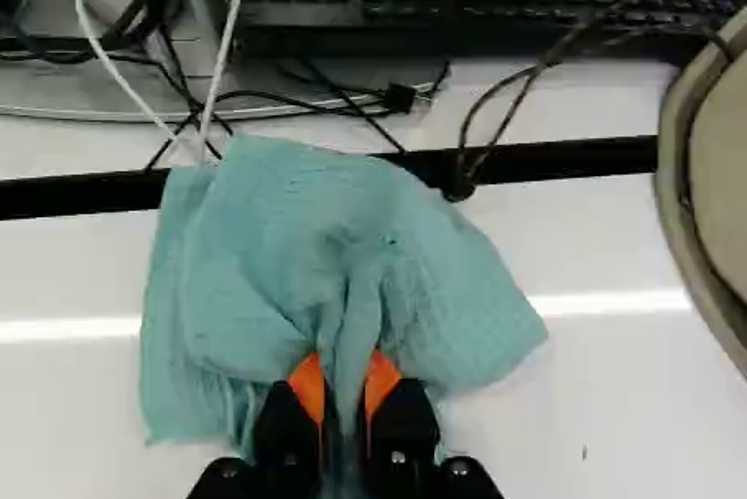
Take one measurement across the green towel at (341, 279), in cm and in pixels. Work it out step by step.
Real size ≈ 14.9 cm
Opposite edges: (234, 443), (410, 175)
Apparent size = √((410 - 234)² + (443 - 175)²) = 321 px
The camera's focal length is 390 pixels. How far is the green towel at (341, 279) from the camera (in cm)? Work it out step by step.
Distance from the camera = focal length × real size / apparent size = 390 × 14.9 / 321 = 18.1 cm
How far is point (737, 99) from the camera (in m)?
0.244
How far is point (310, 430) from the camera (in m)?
0.126
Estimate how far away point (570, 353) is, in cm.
21.4
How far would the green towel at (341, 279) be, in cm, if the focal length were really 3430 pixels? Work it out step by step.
Distance from the camera = focal length × real size / apparent size = 3430 × 14.9 / 321 = 159.2 cm
